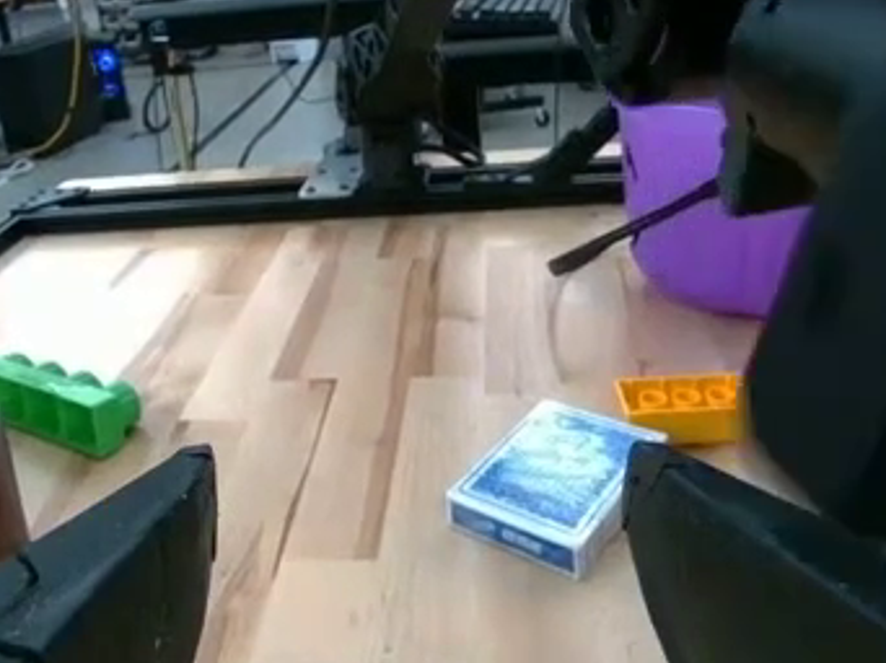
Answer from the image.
Q1. Is the green studded plastic brick at pixel column 50, row 402 less than 200 millimeters away from the gripper tips or not?
A: Yes
B: No
A1. B

Q2. Is the purple bucket at pixel column 713, row 257 found on the right side of the jaws from the camera's view?
A: No
B: Yes
A2. B

Q3. Project the fingertip-to-purple bucket at pixel column 713, row 257 vector onto the approach axis: how long is it?
A: 796 millimeters
B: 383 millimeters
A3. B

